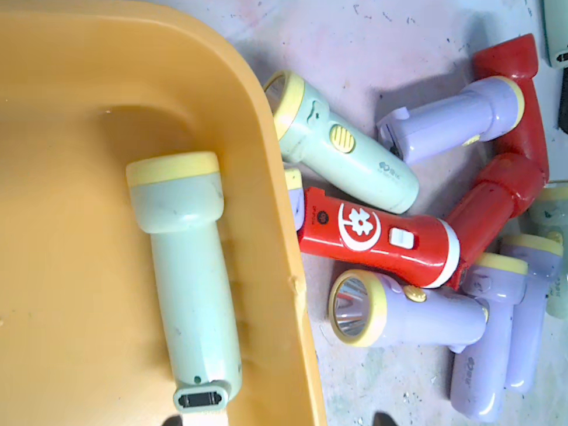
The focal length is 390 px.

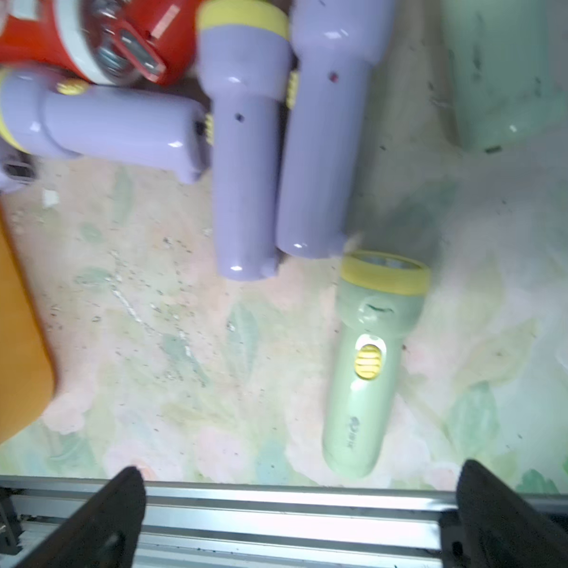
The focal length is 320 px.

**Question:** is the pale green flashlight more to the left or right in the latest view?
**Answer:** right

